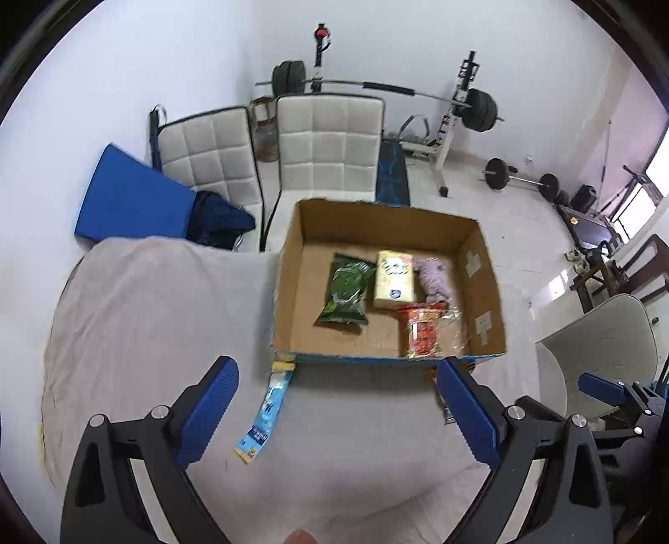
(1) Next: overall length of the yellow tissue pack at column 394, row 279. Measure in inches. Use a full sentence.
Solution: Lengthwise, the yellow tissue pack at column 394, row 279 comes in at around 3.9 in.
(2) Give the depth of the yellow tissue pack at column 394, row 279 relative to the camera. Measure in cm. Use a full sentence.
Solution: From the lens, the yellow tissue pack at column 394, row 279 is about 40.9 cm away.
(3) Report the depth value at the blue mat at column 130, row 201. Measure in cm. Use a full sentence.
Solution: Looking through the camera, the blue mat at column 130, row 201 is about 55.0 cm away.
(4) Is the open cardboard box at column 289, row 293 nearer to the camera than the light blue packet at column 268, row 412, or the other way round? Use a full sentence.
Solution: Between the open cardboard box at column 289, row 293 and the light blue packet at column 268, row 412, the nearer to the camera turns out to be the light blue packet.
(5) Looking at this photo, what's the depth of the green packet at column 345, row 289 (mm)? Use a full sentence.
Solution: The camera sees the green packet at column 345, row 289 at a depth of 400 mm.
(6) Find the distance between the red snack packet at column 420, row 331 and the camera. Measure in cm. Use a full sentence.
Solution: From where the picture was taken, the red snack packet at column 420, row 331 is about 38.1 cm away.
